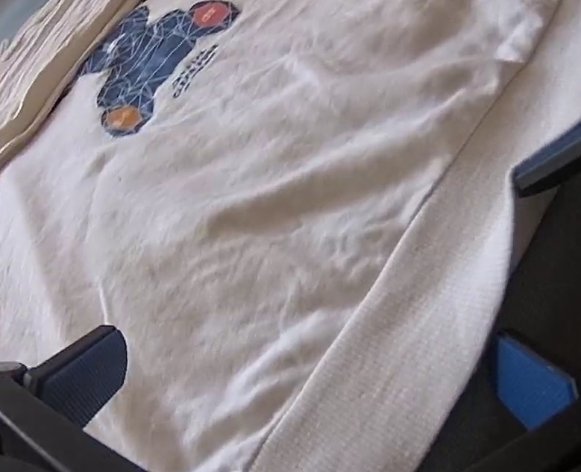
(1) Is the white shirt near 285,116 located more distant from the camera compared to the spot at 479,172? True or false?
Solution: True
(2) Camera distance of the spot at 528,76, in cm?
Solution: 18.4 cm
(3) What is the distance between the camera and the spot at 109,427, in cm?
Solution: 19.3 cm
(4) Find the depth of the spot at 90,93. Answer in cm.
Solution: 32.9 cm
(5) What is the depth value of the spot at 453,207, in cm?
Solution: 17.4 cm
